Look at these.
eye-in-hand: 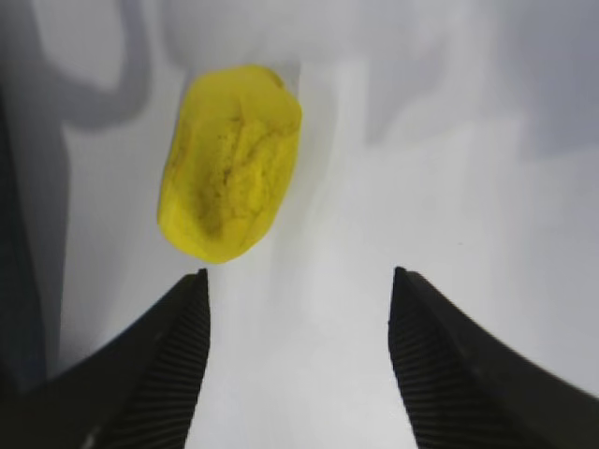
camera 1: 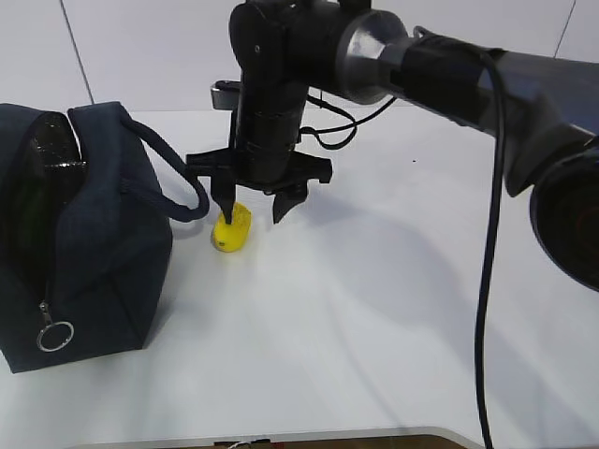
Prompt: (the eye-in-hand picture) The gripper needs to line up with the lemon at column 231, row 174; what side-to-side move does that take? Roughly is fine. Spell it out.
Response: Left: two centimetres

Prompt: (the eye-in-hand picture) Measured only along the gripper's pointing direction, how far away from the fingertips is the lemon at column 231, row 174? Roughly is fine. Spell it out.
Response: Three centimetres

